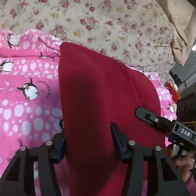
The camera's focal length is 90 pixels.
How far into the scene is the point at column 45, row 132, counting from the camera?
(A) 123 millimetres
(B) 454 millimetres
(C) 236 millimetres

A

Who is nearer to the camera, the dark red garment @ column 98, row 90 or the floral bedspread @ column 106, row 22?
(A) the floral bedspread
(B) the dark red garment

B

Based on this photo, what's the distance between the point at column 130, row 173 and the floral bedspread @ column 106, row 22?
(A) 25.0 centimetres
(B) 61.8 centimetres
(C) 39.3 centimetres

C

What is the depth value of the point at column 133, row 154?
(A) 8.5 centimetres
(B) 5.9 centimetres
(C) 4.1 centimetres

B

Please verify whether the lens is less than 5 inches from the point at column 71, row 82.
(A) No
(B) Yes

B

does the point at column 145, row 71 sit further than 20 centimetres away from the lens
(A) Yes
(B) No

A

